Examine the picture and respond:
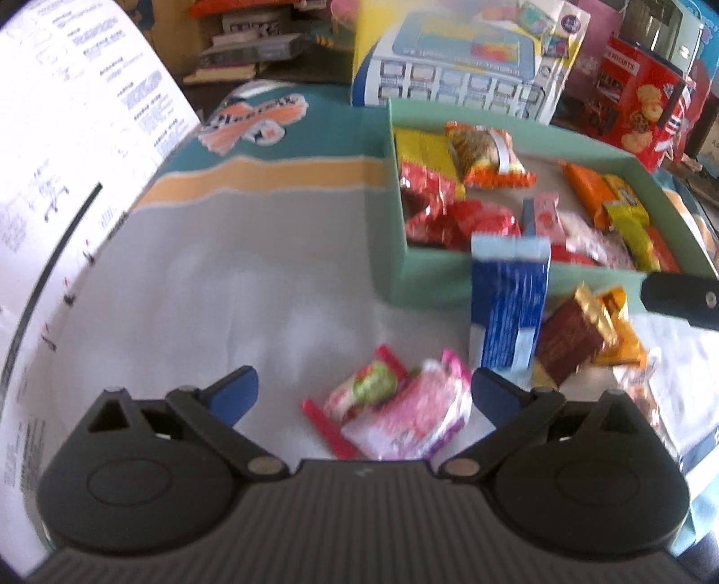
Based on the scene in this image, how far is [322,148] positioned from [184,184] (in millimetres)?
159

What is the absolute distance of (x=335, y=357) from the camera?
210mm

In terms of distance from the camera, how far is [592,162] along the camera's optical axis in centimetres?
36.1

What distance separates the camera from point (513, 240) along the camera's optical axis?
0.608 feet

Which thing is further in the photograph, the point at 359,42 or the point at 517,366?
the point at 359,42

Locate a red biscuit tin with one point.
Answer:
(643, 103)

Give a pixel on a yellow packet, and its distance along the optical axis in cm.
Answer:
[623, 346], 18.5 cm

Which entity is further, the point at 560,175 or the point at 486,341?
the point at 560,175

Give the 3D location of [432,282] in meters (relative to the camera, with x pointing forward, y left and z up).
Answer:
(0.211, -0.045, 0.004)

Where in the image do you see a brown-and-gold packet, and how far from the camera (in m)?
(571, 342), 0.195 m

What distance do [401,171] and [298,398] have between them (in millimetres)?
197

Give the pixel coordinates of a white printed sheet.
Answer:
(68, 180)

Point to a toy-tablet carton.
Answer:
(463,59)

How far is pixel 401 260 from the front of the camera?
0.202 meters

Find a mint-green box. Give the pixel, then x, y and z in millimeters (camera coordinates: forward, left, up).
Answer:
(432, 279), at (209, -44, 6)

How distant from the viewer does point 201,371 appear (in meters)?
0.197

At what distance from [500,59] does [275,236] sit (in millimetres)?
382

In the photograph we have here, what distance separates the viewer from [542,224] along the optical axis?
265mm

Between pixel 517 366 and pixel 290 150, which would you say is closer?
pixel 517 366

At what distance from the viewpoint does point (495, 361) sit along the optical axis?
0.198 metres

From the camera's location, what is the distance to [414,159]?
30.8cm

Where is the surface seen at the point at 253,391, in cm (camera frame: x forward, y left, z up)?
(12.6, 4.4, -4.2)

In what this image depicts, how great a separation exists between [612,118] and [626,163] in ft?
0.409
